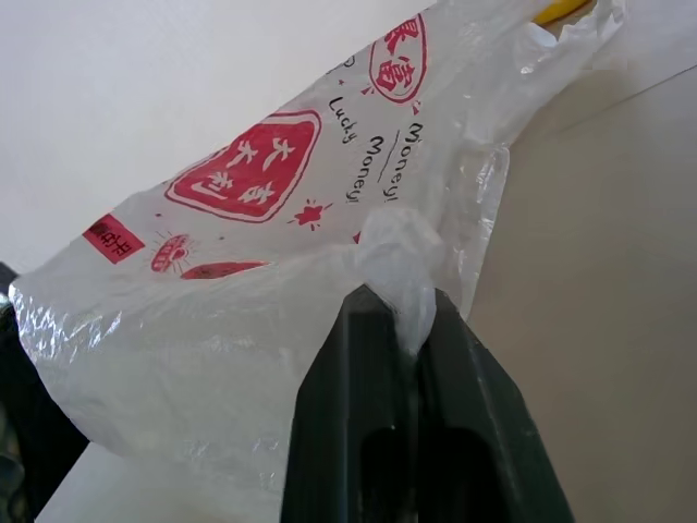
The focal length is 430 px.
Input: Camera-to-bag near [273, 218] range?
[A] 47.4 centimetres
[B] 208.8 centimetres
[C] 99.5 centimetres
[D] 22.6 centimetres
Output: [D] 22.6 centimetres
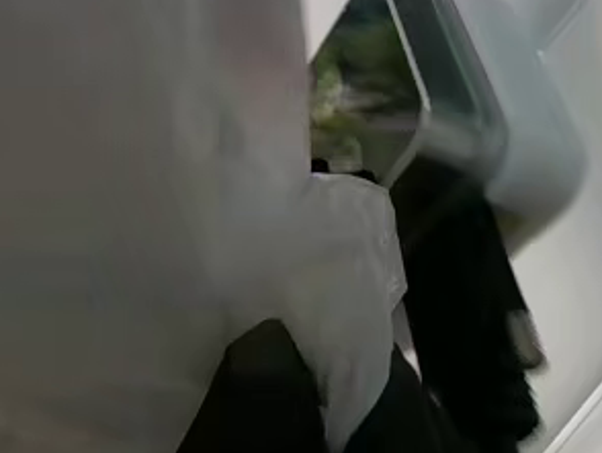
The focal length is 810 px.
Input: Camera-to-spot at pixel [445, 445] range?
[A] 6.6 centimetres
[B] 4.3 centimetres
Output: [A] 6.6 centimetres
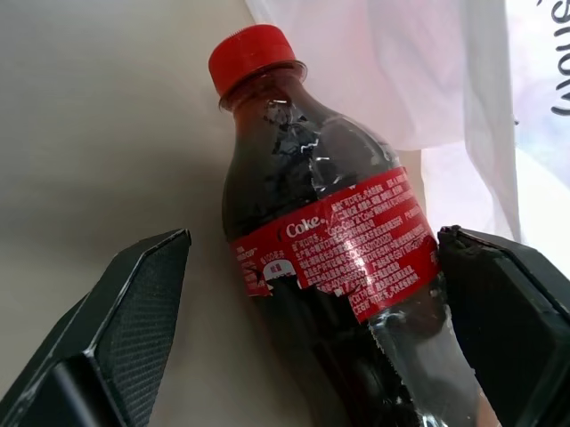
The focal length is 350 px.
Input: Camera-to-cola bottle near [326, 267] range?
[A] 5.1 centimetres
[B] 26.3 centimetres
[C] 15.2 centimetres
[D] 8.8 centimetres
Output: [D] 8.8 centimetres
